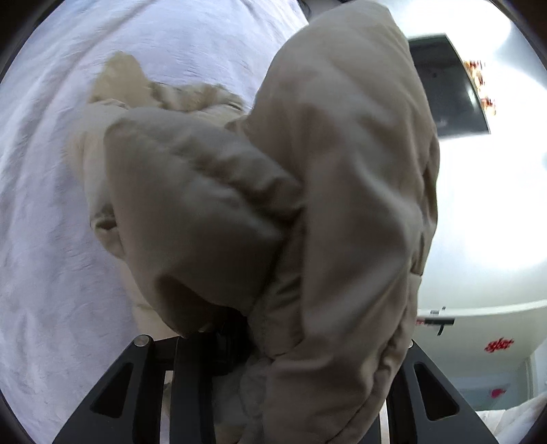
The additional distance from the camera to point 251,55, beyond point 222,171, is 263 mm.
As far as I can tell, point 290,235 is 63 mm from the camera.
Point 178,71 appears at a camera distance of 215 mm.
Seen from the camera, point 110,329 lies at a depth of 167 mm.
The camera is separated from point 232,66 by 281 mm.
